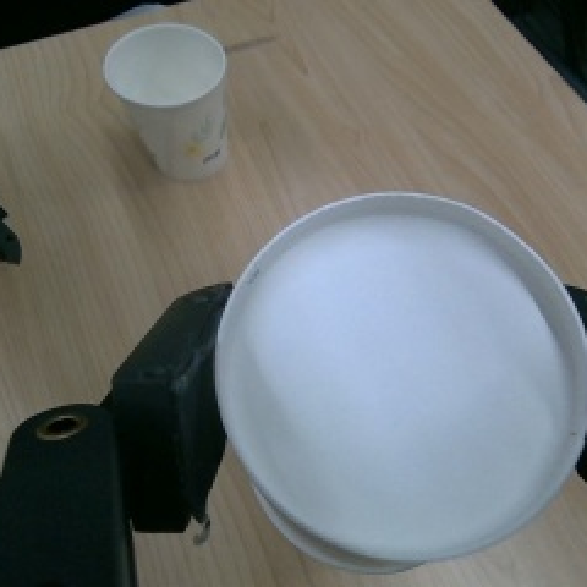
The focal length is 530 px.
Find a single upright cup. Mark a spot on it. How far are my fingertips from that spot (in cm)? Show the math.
Where the fingertips would meet: at (385, 323), depth: about 11.2 cm
Single upright cup: at (169, 101), depth: about 33.9 cm
Forward = object depth - fingertip depth = 33.9 - 11.2 = 22.7 cm
Right of the fingertips: about -12.0 cm
Down from the fingertips: about -12.9 cm
Straight-line distance = sqrt(forward^2 + right^2 + down^2) = sqrt(22.7^2 + (-12.0)^2 + (-12.9)^2) = 28.7 cm
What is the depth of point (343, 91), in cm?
42.7
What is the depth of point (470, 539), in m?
0.07
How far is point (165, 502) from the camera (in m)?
0.07
